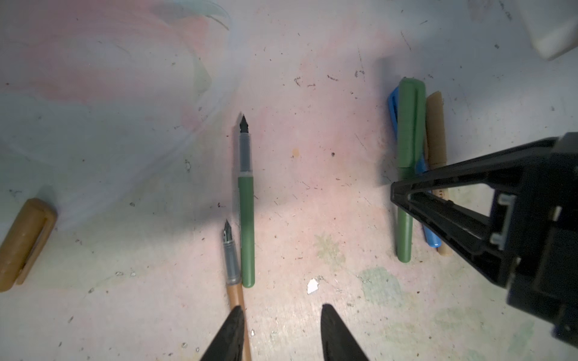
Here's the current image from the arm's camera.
depth of point x=385, y=240 relative to point x=475, y=244, how much more
Use inches.
Answer: 3in
How far is point x=94, y=30 from me, looking through this camera? Use inches.
Answer: 5in
depth of point x=198, y=132
Use inches.
Answer: 6in
Along the viewing direction, how far away is the uncapped golden-brown pen seen at x=236, y=295? Use inches.
Answer: 6in
Give the depth of point x=181, y=316 relative to the camera. Use inches.
Answer: 6in
Tell me the distance from the camera to point x=184, y=59. Use inches.
Answer: 6in
